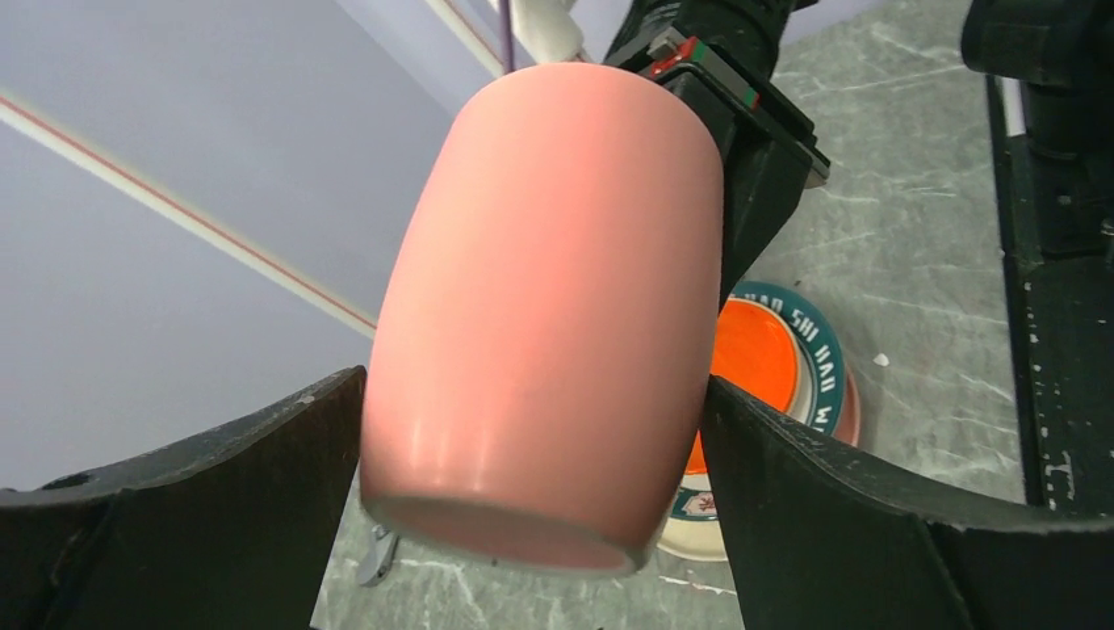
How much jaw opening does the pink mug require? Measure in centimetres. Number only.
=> 7
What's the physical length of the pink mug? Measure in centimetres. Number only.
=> 11
